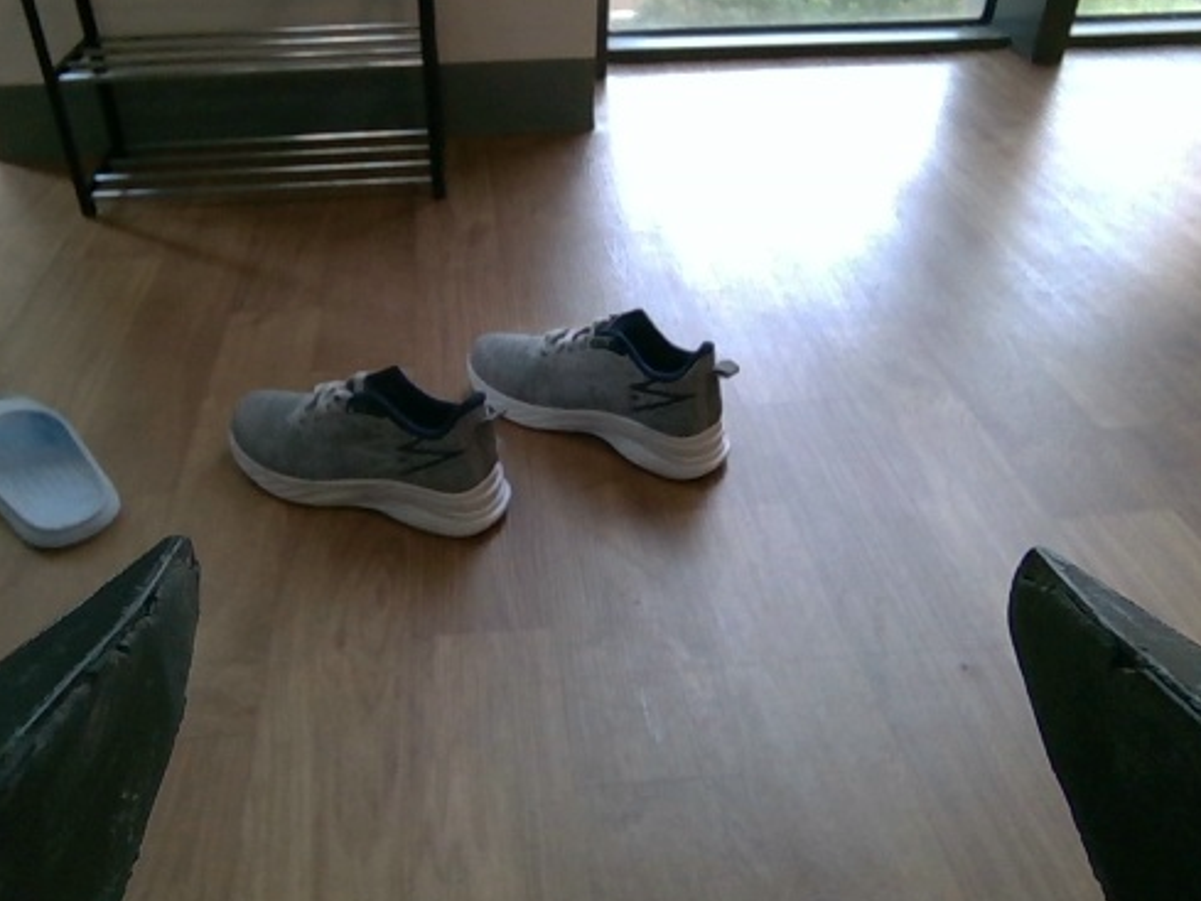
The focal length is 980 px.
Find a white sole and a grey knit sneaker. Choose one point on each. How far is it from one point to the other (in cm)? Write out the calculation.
White sole: pixel (453, 514), depth ≈ 77.0 cm
Grey knit sneaker: pixel (610, 379), depth ≈ 83.7 cm
Gap across the image ≈ 16.6 cm
Depth gap = 83.7 - 77.0 = 6.7 cm
Total distance = √(gap across the image² + depth gap²) = √(16.6² + 6.7²) = 17.9 cm
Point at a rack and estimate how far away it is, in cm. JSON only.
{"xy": [101, 65], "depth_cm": 137.3}
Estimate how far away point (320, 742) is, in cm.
63.4
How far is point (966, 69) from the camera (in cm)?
180.4
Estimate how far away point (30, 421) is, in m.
0.866
